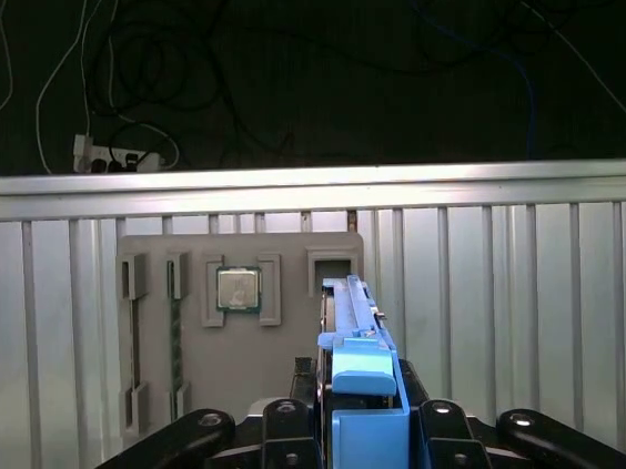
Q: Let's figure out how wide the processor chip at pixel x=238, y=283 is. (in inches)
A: 1.3 inches
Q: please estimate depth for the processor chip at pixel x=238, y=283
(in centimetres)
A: 36.0 centimetres
